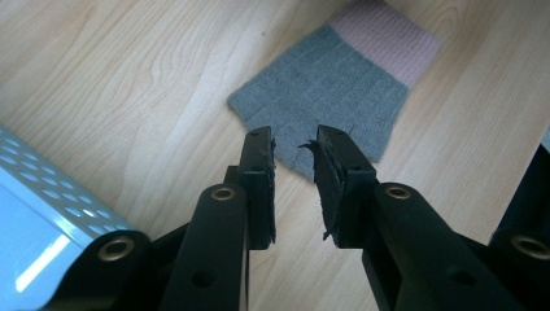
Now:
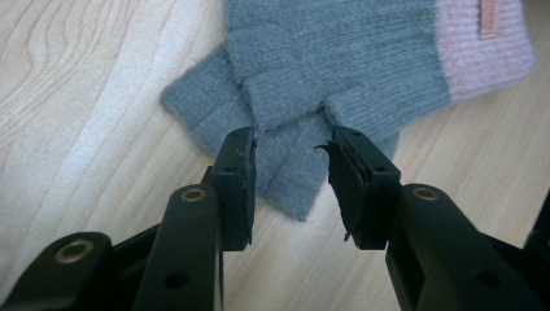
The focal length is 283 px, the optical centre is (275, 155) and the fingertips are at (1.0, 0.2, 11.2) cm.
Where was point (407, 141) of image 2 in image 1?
[399, 135]
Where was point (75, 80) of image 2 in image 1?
[176, 90]
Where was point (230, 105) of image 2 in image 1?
[271, 106]
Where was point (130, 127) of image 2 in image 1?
[206, 119]
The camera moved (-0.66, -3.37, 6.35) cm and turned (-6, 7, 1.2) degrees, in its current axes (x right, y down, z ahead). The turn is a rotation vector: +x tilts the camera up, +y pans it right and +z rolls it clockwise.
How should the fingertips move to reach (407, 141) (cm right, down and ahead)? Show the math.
In image 1: (399, 135)
Lens distortion: small
Corrected for the turn = (399, 135) rotated by (6, -7, -1.2) degrees = (360, 104)
Parallax in x = 360 - 407 = -47 px
Pixels from centre = 360 - 275 = 85 px
Depth = (focal length * move right - pixels from centre * move ahead) / parallax = (283 * (-0.66) - 85 * 6.35) / (-47) = (-186.78 - 539.75) / (-47) = -726.53 / (-47) = 15.5 cm
Right of the camera = (x - centre x) * depth / focal length = (407 - 275) * 15.5 / 283 = 7.2 cm
Down from the camera = (y - centre y) * depth / focal length = (141 - 155) * 15.5 / 283 = -0.8 cm
Offset = (right, down, depth) - fingertips = (7.2, -0.8, 15.5) - (1.0, 0.2, 11.2) = (6.2, -1.0, 4.3) cm
Between the fingers? no
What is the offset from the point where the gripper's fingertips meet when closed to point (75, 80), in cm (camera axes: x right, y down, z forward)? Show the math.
In image 1: (176, 90)
Lens distortion: small
Corrected for the turn = (176, 90) rotated by (6, -7, -1.2) degrees = (130, 56)
Parallax in x = 130 - 75 = 55 px
Pixels from centre = 130 - 275 = -145 px
Depth = (focal length * move right - pixels from centre * move ahead) / parallax = (283 * (-0.66) - (-145) * 6.35) / 55 = (-186.78 - (-920.75)) / 55 = 733.97 / 55 = 13.3 cm
Right of the camera = (x - centre x) * depth / focal length = (75 - 275) * 13.3 / 283 = -9.4 cm
Down from the camera = (y - centre y) * depth / focal length = (80 - 155) * 13.3 / 283 = -3.5 cm
Offset = (right, down, depth) - fingertips = (-9.4, -3.5, 13.3) - (1.0, 0.2, 11.2) = (-10.4, -3.7, 2.1) cm
Between the fingers? no
